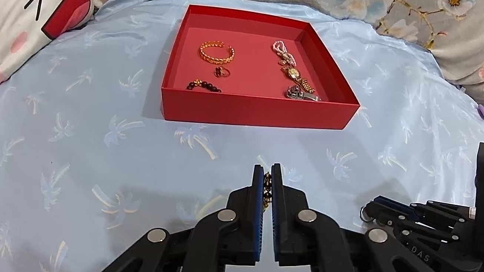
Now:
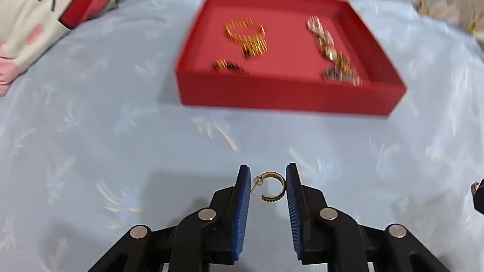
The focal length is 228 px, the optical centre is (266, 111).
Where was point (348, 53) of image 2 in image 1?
[308, 74]
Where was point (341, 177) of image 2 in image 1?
[304, 180]
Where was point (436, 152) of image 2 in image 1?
[387, 159]
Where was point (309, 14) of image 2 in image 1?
[275, 37]
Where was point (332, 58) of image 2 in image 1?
[295, 79]
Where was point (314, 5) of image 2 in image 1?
[279, 28]
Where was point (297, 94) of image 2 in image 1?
[265, 111]
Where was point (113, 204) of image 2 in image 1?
[110, 208]
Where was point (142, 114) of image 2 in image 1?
[129, 127]
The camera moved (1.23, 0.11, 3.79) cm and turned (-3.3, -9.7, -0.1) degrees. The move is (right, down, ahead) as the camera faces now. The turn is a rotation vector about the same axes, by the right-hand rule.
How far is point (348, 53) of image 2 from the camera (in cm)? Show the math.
Same point in image 1: (308, 74)
Lens distortion: too large to triangulate
Estimated depth: about 32.9 cm
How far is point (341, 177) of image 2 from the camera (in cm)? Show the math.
Same point in image 1: (304, 180)
Lens distortion: too large to triangulate
Estimated depth: about 19.2 cm
